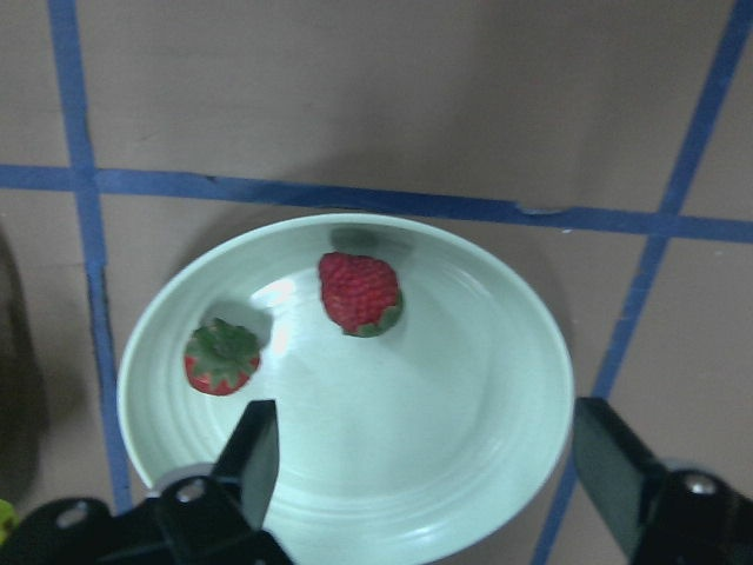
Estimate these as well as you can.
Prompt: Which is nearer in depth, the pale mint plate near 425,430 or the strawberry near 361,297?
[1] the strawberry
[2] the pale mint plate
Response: 1

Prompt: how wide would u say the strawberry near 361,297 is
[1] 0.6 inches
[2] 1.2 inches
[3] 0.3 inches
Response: 2

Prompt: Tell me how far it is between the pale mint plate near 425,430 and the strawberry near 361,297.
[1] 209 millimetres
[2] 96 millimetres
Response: 2

